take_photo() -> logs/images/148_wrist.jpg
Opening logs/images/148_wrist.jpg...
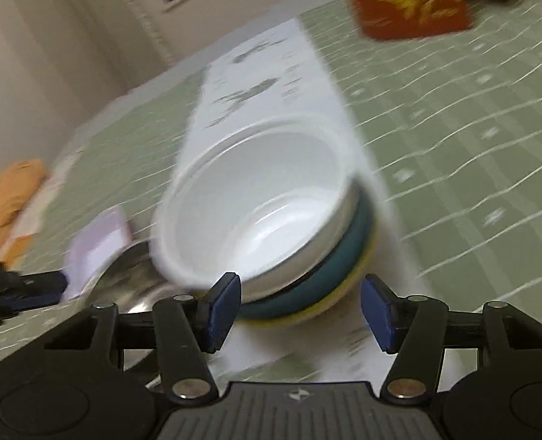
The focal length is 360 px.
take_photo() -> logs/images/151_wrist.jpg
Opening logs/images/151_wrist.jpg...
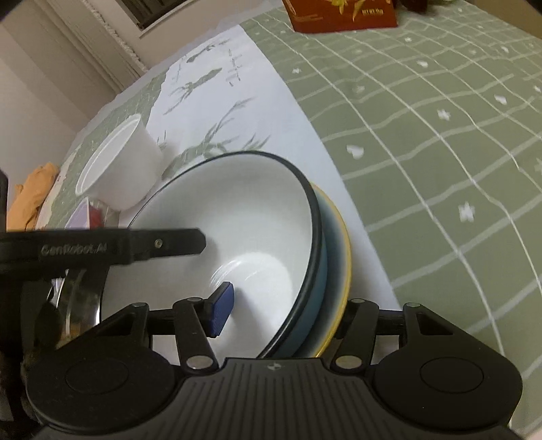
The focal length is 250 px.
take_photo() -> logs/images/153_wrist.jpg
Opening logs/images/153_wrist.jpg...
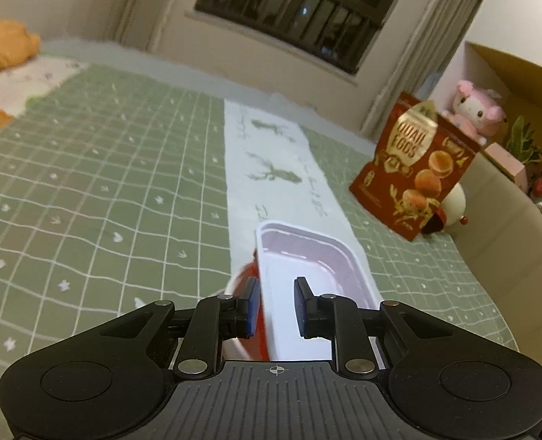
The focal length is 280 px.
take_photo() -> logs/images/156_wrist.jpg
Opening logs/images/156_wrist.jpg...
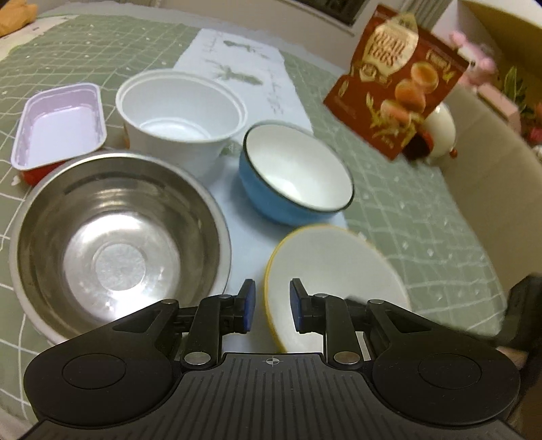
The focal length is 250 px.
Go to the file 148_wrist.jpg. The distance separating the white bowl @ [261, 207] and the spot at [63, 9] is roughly 252.8 cm.
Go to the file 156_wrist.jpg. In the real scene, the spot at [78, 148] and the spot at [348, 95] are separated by 59.3 cm, point to point.
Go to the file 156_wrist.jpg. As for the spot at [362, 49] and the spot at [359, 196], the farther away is the spot at [362, 49].
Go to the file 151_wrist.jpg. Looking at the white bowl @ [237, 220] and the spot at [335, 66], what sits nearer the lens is the white bowl @ [237, 220].
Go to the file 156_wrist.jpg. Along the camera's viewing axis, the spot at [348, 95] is 56.6 cm out.
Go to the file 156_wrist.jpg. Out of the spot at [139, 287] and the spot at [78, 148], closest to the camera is the spot at [139, 287].
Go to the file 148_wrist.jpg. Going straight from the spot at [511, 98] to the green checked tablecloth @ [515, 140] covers 7.5 cm.
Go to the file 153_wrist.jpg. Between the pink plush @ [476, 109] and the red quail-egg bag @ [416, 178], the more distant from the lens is the pink plush.
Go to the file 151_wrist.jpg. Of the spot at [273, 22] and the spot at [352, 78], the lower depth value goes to the spot at [352, 78].
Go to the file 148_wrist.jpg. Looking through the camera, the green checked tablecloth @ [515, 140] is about 27.6 cm away.
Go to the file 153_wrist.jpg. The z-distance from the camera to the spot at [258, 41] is 184.4 cm.
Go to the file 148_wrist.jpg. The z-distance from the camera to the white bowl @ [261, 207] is 30.1 cm.
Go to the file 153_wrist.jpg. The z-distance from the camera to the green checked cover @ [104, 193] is 40.3 cm.
